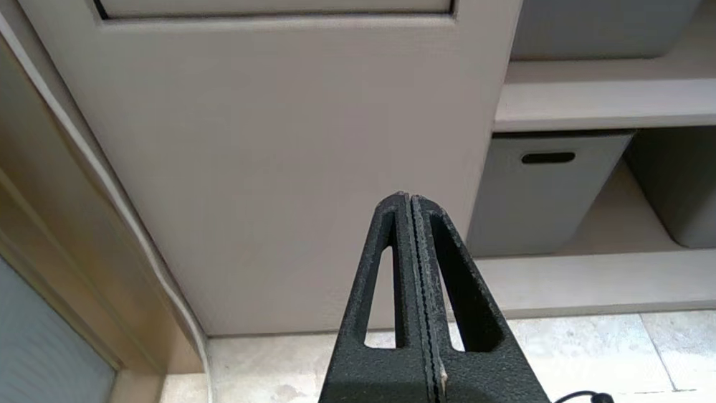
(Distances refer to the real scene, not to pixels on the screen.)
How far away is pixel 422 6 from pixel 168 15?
0.687 ft

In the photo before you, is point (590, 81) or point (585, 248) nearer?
point (590, 81)

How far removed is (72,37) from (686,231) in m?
0.966

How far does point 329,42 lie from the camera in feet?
1.310

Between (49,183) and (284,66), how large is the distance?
0.248m

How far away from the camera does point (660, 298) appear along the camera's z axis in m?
0.795

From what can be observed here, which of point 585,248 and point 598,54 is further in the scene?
point 585,248

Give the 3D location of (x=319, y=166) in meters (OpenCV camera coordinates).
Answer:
(-0.041, -0.037, 0.498)

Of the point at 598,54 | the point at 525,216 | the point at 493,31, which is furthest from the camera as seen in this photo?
the point at 525,216

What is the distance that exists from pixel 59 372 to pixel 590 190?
29.83 inches

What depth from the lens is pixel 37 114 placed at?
1.260 ft

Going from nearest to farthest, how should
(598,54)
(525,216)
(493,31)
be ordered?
(493,31) → (598,54) → (525,216)

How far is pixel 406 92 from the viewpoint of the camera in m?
0.440

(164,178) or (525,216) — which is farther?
(525,216)

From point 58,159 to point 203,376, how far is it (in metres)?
0.457

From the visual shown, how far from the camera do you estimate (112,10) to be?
1.253 feet

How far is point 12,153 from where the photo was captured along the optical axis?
0.405 m

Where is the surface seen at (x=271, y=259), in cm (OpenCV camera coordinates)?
(-11.3, 7.6, 60.9)

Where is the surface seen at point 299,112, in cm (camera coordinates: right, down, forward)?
(-5.5, -8.4, 44.7)

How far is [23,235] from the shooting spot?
0.443 m

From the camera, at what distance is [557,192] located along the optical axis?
2.340 ft

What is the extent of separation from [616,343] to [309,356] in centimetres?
52.7

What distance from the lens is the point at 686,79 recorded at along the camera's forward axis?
538 mm
